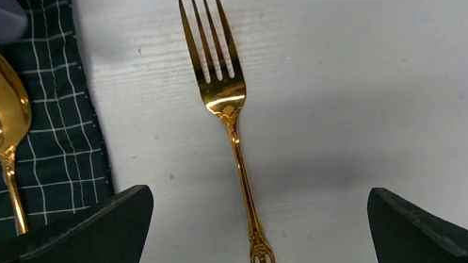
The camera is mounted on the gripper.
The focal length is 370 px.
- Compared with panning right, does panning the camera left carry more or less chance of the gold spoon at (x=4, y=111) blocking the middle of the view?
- More
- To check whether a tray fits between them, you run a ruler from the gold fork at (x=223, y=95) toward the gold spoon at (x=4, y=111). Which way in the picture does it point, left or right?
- Left
